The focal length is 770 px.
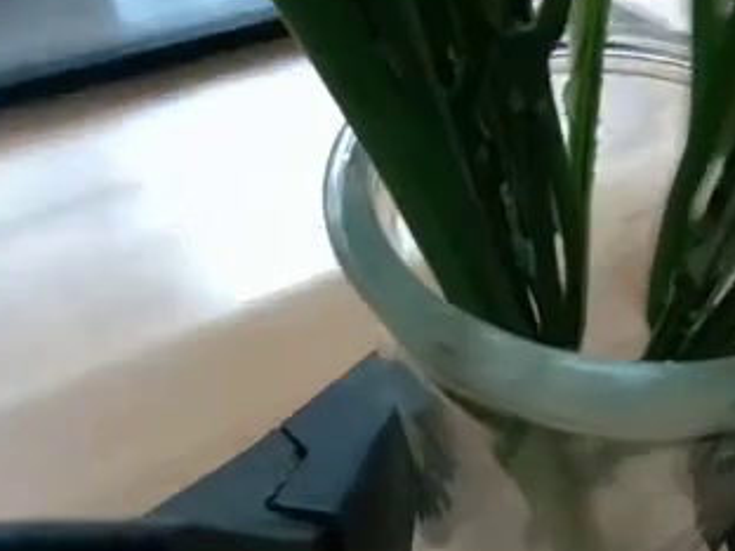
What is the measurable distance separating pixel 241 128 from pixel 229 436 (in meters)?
0.178

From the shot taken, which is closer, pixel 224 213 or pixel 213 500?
pixel 213 500

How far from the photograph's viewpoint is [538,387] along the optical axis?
0.062 meters

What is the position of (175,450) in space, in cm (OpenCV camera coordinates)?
(-5.6, 5.2, 24.5)

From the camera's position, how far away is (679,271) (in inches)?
2.77

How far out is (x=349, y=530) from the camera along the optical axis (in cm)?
6.7

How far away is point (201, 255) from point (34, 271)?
0.060 metres

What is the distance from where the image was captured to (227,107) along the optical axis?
0.393m

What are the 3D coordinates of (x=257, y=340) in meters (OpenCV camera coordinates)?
(-0.036, 0.022, 0.275)

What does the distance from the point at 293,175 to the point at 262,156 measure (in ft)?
0.071

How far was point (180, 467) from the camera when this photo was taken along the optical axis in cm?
24.1

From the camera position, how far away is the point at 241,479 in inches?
2.69

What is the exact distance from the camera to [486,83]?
0.064 meters

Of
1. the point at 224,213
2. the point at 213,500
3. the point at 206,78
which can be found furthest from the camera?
the point at 206,78

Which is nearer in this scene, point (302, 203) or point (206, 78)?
point (302, 203)

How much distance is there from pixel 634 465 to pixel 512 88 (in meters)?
0.035

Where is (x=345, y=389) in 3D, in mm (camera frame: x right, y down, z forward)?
(-2, 13, 87)

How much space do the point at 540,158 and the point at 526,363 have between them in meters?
0.020

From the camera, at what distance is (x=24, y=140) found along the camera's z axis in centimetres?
38.0

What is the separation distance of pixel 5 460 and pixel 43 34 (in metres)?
0.264

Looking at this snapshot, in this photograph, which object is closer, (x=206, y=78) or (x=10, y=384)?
(x=10, y=384)

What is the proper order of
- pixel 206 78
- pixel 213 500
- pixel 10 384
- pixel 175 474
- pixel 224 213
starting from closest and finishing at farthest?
pixel 213 500, pixel 175 474, pixel 10 384, pixel 224 213, pixel 206 78

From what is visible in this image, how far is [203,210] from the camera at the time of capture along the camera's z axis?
332 mm
